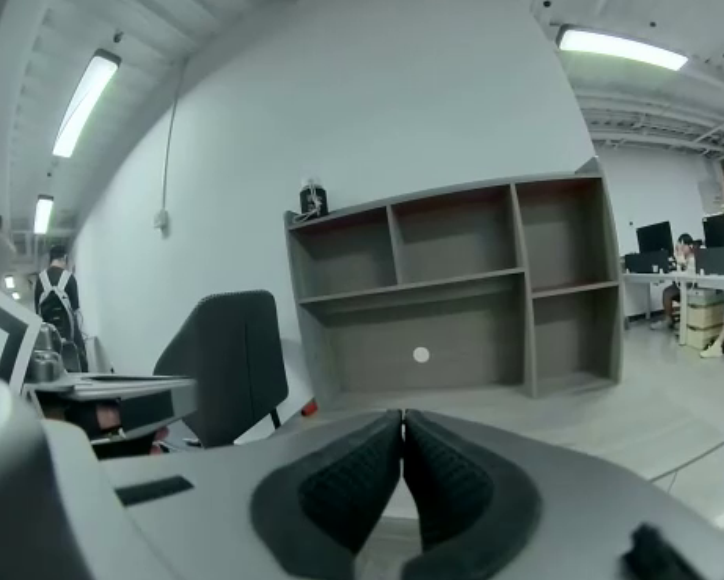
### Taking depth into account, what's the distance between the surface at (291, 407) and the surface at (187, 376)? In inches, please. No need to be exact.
20 in

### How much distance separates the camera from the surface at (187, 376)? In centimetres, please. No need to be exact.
49 cm

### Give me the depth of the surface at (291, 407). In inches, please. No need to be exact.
35 in

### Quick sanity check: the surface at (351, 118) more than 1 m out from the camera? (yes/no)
no

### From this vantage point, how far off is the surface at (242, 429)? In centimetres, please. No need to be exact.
62 cm

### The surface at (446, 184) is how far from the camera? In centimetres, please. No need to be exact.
64 cm

